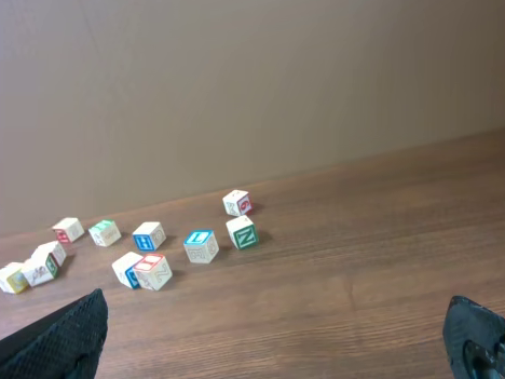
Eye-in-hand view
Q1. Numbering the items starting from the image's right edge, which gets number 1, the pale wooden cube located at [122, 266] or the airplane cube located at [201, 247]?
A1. The airplane cube.

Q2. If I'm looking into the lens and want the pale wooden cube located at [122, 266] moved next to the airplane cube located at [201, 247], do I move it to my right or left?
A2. Left.

